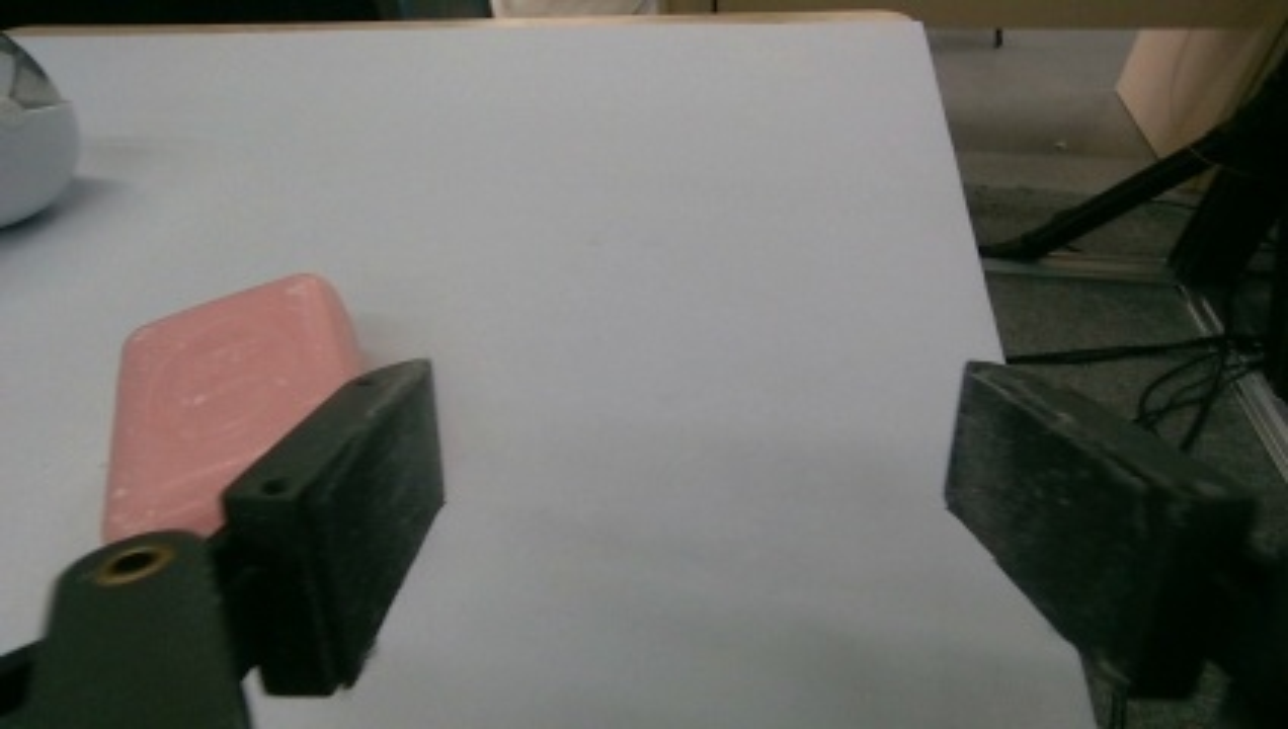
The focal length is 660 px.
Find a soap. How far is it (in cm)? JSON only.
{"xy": [214, 399], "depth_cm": 14.1}
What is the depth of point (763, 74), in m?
0.32
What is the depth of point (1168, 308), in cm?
111.2
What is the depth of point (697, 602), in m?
0.13
